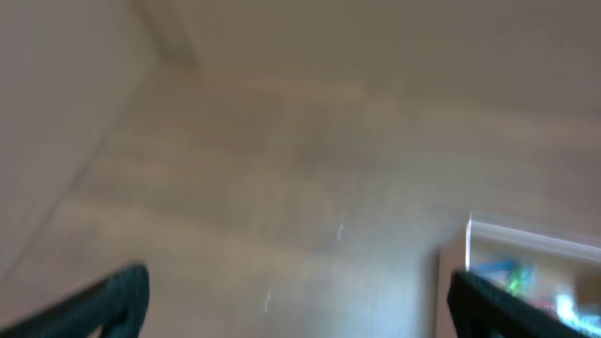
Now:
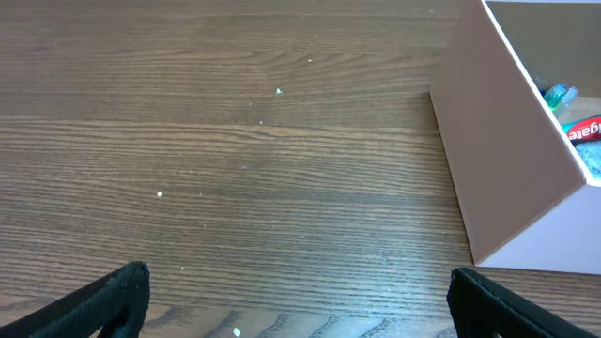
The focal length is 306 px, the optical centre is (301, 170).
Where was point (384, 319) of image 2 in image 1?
out of view
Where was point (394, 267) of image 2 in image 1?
out of view
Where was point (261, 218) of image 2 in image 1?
[321, 323]
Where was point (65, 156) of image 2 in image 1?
[214, 257]
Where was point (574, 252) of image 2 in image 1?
out of view
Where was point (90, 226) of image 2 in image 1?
[232, 310]
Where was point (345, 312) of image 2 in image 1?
out of view
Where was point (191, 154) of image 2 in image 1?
[284, 269]
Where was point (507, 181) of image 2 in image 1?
out of view
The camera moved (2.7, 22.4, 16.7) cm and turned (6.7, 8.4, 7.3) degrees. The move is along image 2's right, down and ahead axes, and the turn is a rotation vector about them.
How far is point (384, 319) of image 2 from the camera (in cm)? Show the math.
Match in image 1: out of view, so can't triangulate
Estimated depth ≈ 18.7 cm
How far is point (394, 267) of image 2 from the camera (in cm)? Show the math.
Match in image 1: out of view, so can't triangulate
Estimated depth ≈ 20.7 cm
